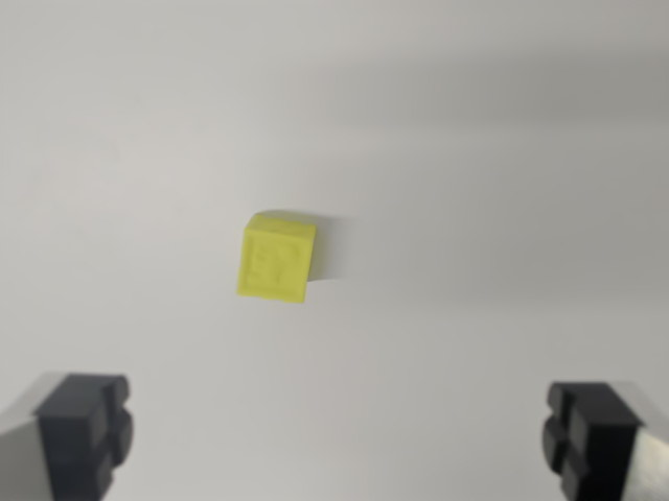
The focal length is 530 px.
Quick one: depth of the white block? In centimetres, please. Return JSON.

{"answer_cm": null}

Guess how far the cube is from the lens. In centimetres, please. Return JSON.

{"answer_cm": 41.1}

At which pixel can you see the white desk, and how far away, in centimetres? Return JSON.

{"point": [490, 157], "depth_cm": 44.1}

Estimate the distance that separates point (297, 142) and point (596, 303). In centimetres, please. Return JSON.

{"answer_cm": 29.9}

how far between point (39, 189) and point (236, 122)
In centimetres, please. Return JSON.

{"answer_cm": 17.5}

